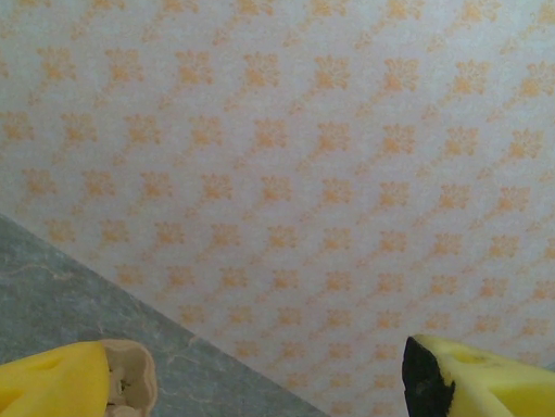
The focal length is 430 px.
Give me the range from the camera to the spot at 82,2. (Unit: cm) Format: JSON -> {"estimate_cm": 52.2}
I need to know if the spot at 428,1 is closer than 30 cm to the camera. Format: JSON -> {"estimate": false}
Taking depth into account, what's the distance between the spot at 82,2 and the spot at 215,399? (Unit: cm) Format: JSON -> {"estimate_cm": 67.4}
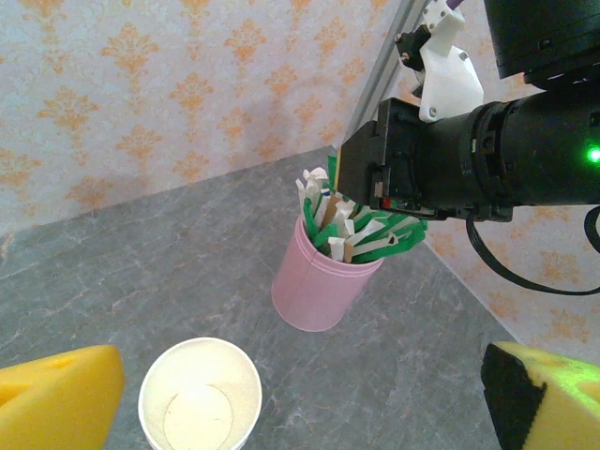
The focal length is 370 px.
Give me the range from the camera to the spot at 241,368. (Unit: cm) Format: JSON -> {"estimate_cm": 30.2}
I need to know if the spot at 203,83 is closer than 80 cm to the camera. Format: JSON -> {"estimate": true}
Taking depth into account, what's the distance between the spot at 203,83 and the spot at 357,337? (Unit: cm) Format: JSON -> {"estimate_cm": 38.8}
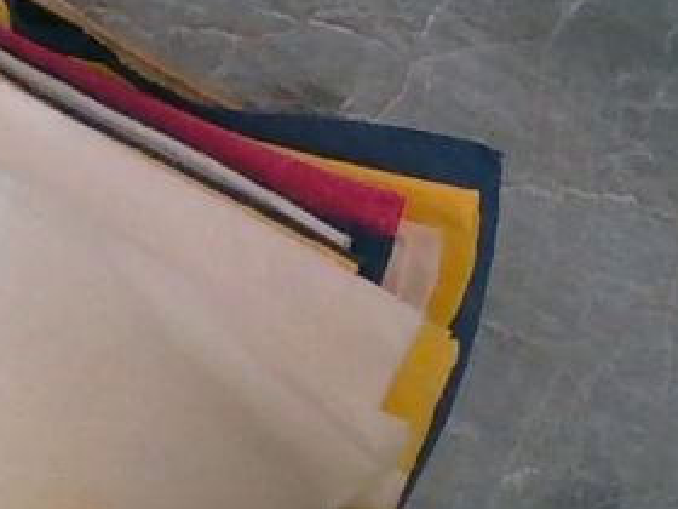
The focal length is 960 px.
Give me the range from the camera to the spot at 328,190. (Unit: cm) Format: JSON -> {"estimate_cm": 9.7}
I need to know if the spot at 64,321 is closer than 20 cm to the camera. Format: JSON -> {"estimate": true}
Taking depth into account, what's the distance between the spot at 64,321 and the spot at 487,255? (Unit: cm) Format: JSON -> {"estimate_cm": 4.6}
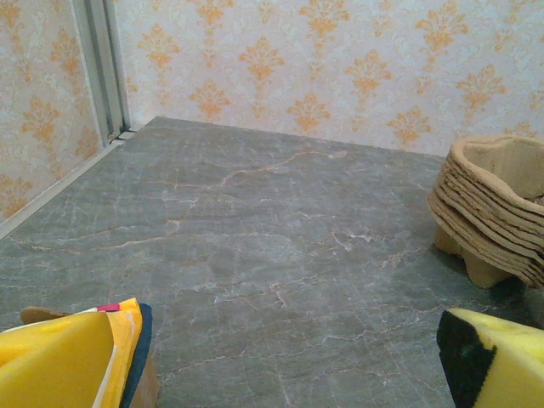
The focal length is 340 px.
Give me the range from the camera to the spot at 148,93. (Unit: cm) Format: JSON -> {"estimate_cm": 49.1}
I need to know if the spot at 43,189 is closer than 80 cm to the camera. Format: JSON -> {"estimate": true}
Taking depth into account, what's the distance between the spot at 138,133 and the spot at 371,235? (Unit: cm) Format: JSON -> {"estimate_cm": 33.2}
